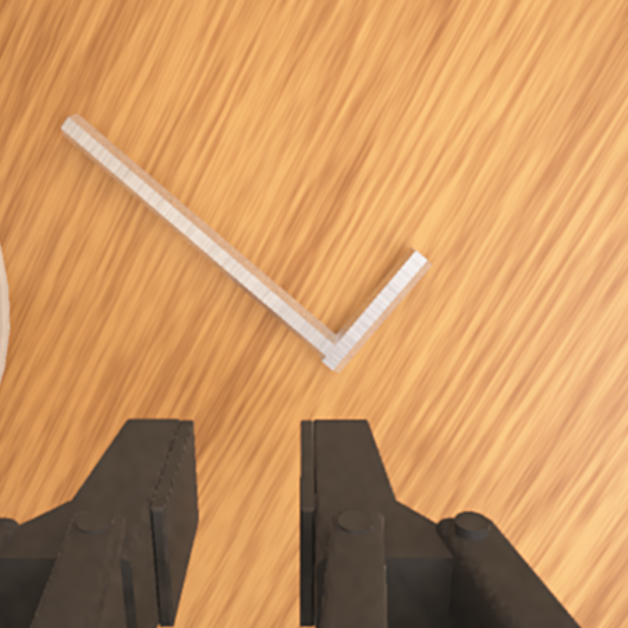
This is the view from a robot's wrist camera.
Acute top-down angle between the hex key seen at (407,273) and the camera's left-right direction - 40°
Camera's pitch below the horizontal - 79°
